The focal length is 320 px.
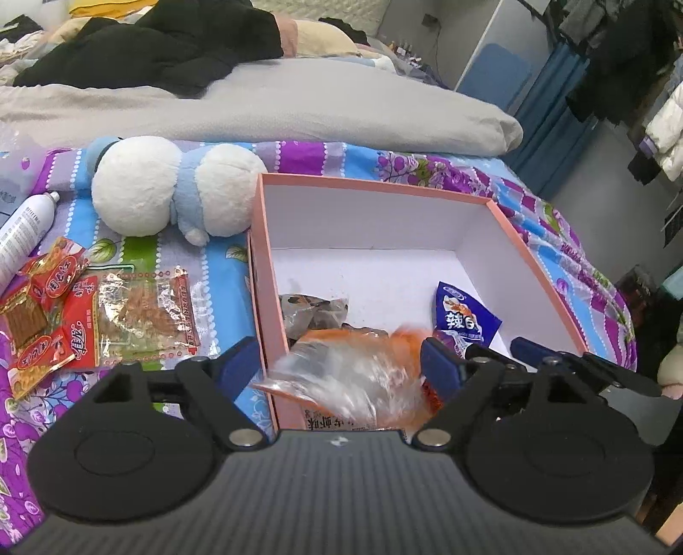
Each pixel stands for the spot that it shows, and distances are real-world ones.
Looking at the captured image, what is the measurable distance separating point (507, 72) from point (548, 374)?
1.827 meters

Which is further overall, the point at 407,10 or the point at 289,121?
the point at 407,10

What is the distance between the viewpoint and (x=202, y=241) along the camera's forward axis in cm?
35.3

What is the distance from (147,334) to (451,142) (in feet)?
2.448

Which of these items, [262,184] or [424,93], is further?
[424,93]

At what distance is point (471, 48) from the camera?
1424mm

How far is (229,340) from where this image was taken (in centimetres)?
30.2

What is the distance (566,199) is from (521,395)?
2464 mm

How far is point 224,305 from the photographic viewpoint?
324mm

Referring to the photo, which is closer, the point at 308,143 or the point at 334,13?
the point at 308,143

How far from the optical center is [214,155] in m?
0.322

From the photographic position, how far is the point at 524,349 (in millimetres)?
221

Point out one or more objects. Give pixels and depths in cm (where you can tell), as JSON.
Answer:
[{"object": "blue snack packet", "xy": [465, 320], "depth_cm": 38.0}, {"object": "grey duvet", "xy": [256, 111], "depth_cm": 48.8}, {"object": "salmon-rimmed box", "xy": [376, 181]}, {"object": "blurred clear-and-orange packet", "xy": [354, 375]}, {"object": "dark crumpled packet", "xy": [311, 307], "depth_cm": 30.3}, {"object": "white bottle", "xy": [26, 231]}]

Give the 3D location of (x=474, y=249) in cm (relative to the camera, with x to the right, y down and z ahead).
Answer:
(20.6, -2.9, 46.4)

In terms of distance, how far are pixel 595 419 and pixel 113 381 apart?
5.12 inches

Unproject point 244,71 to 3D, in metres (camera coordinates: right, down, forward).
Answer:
(-0.228, -0.468, 0.631)

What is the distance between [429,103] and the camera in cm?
77.1

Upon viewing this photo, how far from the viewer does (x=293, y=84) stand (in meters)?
0.621
